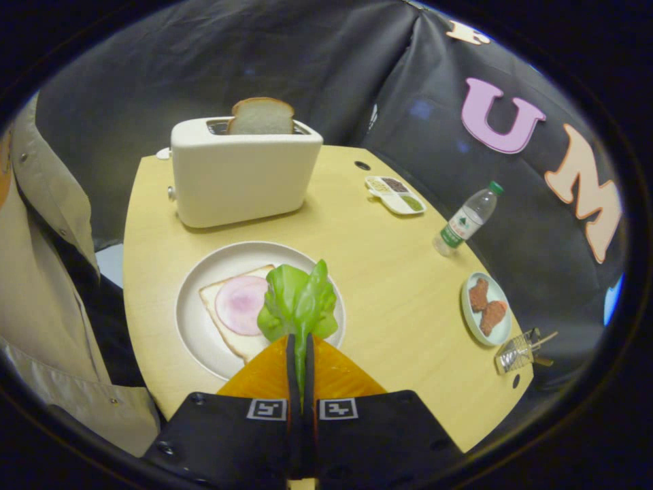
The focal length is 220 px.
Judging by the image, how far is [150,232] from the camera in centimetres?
28.1

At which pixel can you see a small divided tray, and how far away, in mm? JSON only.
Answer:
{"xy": [396, 194], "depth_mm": 560}

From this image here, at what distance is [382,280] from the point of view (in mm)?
369

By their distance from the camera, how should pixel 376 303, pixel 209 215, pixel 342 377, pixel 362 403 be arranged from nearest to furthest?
pixel 362 403 < pixel 342 377 < pixel 209 215 < pixel 376 303

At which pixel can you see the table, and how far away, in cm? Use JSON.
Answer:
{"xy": [387, 272], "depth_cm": 38.6}

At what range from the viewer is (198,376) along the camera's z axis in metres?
0.18

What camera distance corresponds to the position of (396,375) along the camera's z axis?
258 millimetres

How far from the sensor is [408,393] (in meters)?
0.07

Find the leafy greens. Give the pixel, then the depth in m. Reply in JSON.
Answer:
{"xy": [298, 299], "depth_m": 0.145}

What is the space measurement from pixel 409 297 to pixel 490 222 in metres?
0.46

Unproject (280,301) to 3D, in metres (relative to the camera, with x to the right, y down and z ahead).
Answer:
(-0.031, 0.044, 0.146)

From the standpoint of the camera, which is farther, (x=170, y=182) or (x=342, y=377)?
(x=170, y=182)

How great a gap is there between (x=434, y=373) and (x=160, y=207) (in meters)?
0.58

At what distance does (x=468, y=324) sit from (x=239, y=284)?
0.43 metres

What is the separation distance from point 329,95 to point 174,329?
3.058ft

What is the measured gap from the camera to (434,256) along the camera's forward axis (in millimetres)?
466

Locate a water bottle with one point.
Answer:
(467, 219)

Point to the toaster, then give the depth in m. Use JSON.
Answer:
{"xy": [241, 173], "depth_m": 0.265}

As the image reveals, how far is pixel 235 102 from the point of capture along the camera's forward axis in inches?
22.70

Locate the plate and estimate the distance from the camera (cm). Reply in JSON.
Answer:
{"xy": [192, 313], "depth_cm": 21.9}

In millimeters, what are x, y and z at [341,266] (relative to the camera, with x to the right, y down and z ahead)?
(24, 40, 361)

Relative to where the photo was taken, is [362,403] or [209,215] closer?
[362,403]

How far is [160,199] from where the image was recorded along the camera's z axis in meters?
0.33
